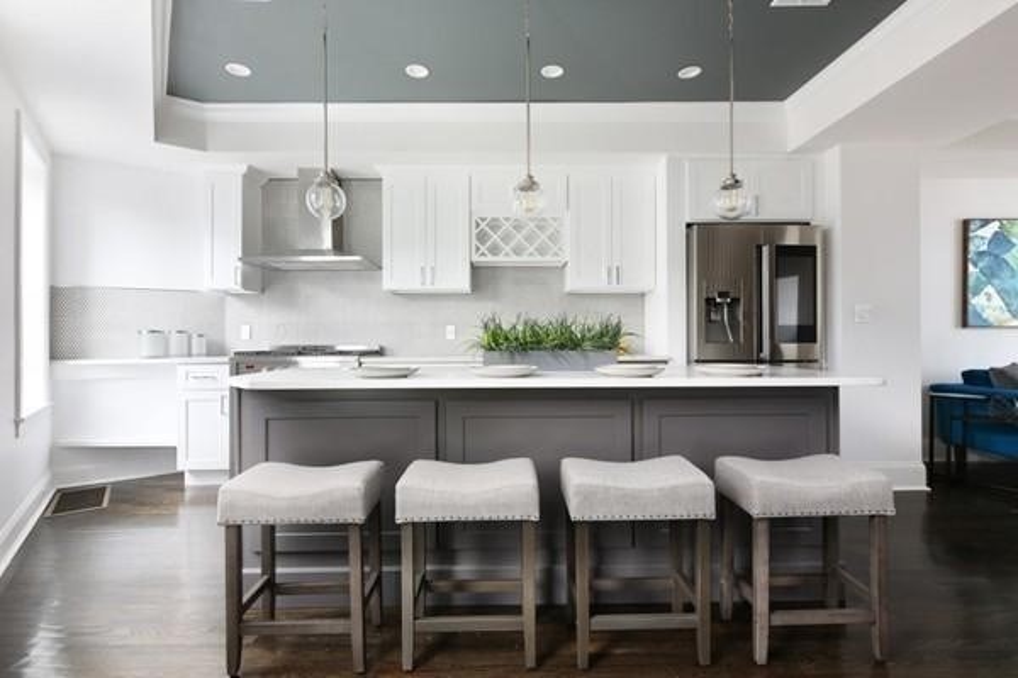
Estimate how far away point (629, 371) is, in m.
2.008
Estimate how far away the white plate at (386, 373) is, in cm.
200.0
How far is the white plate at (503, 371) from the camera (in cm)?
195.0
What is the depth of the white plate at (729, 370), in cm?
204.9
